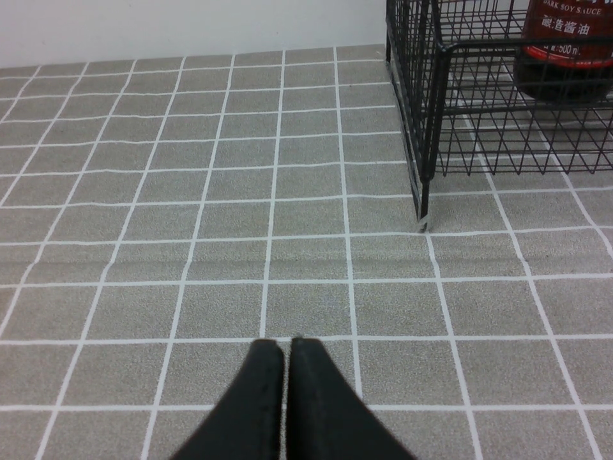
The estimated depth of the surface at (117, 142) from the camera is 43.7cm.
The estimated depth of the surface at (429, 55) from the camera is 31.4cm.
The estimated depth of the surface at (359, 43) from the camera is 55.1cm.
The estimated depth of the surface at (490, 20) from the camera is 56.0cm.
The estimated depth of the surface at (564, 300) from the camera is 30.8cm.
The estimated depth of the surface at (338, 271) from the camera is 32.6cm.
